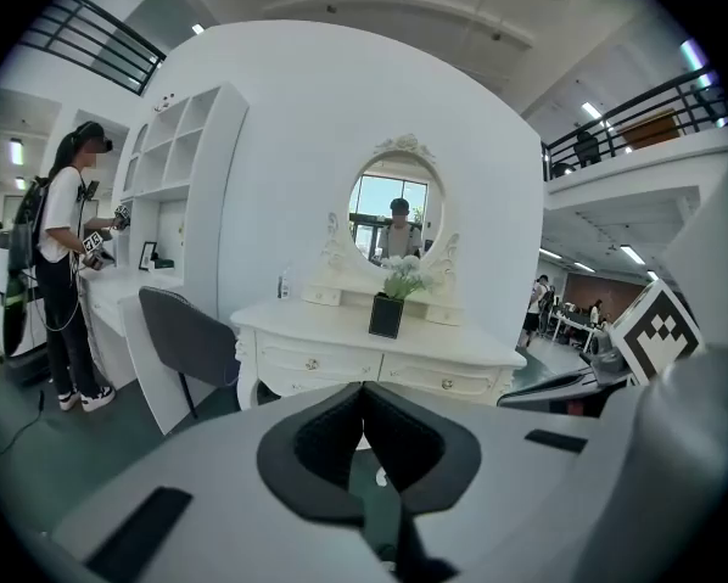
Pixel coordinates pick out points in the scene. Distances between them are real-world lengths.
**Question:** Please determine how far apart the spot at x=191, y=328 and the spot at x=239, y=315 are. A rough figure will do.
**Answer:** ~192 mm.

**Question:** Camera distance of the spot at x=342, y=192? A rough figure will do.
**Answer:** ~802 mm.

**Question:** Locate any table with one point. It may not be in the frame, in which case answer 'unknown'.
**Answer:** x=365, y=351

